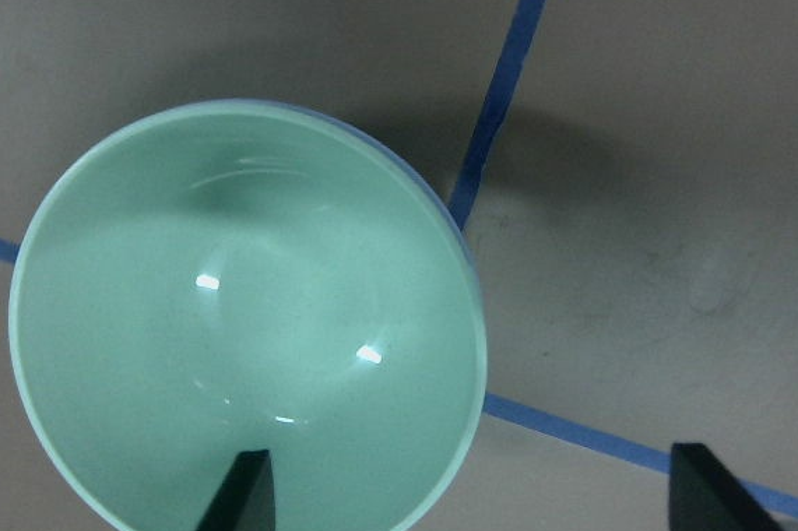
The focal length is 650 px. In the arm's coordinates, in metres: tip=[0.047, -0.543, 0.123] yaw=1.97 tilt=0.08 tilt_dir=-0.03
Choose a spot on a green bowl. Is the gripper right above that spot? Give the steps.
Green bowl: at (242, 278)
Where the gripper would land: (456, 307)
Offset right in the image ≈ -0.087 m
Offset up in the image ≈ 0.019 m
Image right, in the arm's axes = (cos(yaw), sin(yaw)) = (cos(1.97), sin(1.97)) = (-0.389, 0.921)
Image up, in the arm's axes = (-sin(yaw), cos(yaw)) = (-0.921, -0.389)
Move = offset right × image right + offset up × image up = -0.087 × (-0.389, 0.921) + 0.019 × (-0.921, -0.389) = (0.016, -0.088) m
Target = tip + move = (0.047, -0.543) + (0.016, -0.088) = (0.063, -0.631) m
Length of the move = √(0.016² + (-0.088)²) = 0.089 m
Lined up (within 0.02 m)? 0.089 ≥ 0.02, so no
